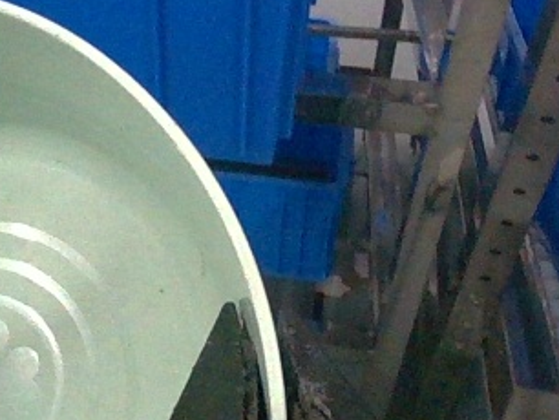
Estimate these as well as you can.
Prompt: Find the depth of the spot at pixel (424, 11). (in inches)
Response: 36.6 inches

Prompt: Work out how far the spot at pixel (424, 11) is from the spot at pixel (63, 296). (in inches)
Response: 34.4 inches

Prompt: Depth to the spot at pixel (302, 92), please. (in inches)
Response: 28.3 inches

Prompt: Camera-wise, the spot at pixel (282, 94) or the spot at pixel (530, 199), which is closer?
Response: the spot at pixel (282, 94)

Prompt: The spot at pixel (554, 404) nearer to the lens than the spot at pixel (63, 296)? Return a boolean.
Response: false

